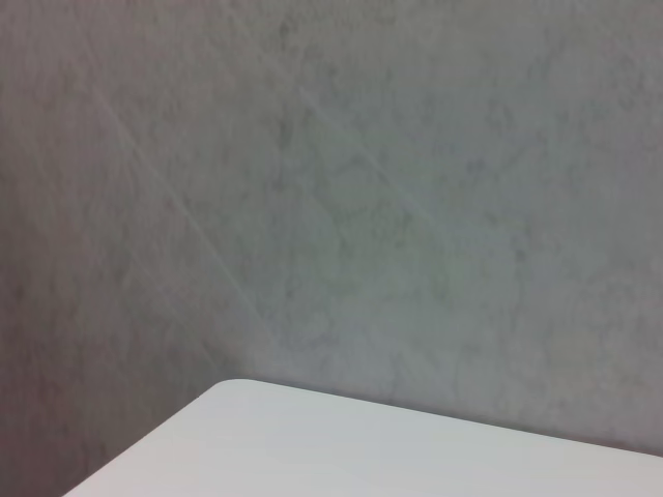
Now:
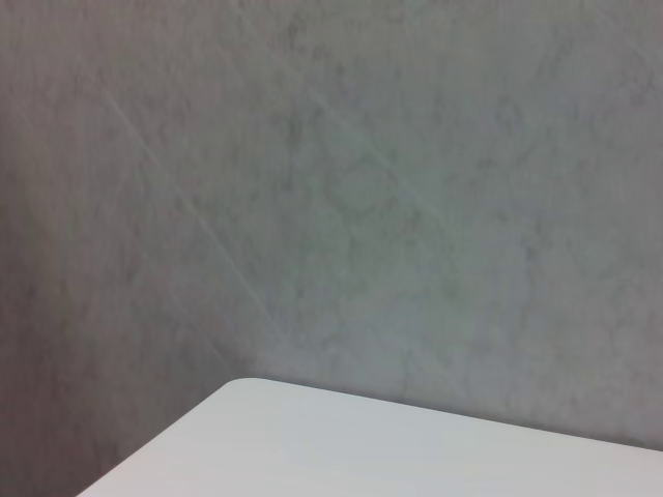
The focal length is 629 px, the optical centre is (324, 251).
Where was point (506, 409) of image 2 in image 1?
[494, 411]
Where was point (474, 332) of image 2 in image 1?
[464, 334]
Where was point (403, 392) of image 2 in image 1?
[392, 394]
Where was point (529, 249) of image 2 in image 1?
[519, 251]
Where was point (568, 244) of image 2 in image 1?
[557, 247]
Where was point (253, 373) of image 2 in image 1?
[242, 374]
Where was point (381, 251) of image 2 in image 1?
[371, 252]
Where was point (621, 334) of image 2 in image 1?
[609, 337]
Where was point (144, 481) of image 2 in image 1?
[130, 483]
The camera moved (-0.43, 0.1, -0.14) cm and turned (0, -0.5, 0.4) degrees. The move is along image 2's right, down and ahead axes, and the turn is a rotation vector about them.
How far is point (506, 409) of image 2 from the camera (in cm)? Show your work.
Same point in image 1: (494, 411)
Lens distortion: small
With the camera's turn undone = (494, 411) rotated by (0, 0.5, -0.4) degrees = (501, 410)
Shift in x = 501 - 506 = -5 px, too small to triangulate
Depth ≈ 54.9 cm
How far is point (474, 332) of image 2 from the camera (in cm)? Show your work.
Same point in image 1: (464, 334)
Lens distortion: small
With the camera's turn undone = (464, 334) rotated by (0, 0.5, -0.4) degrees = (470, 333)
Shift in x = 470 - 474 = -4 px, too small to triangulate
Depth ≈ 54.8 cm
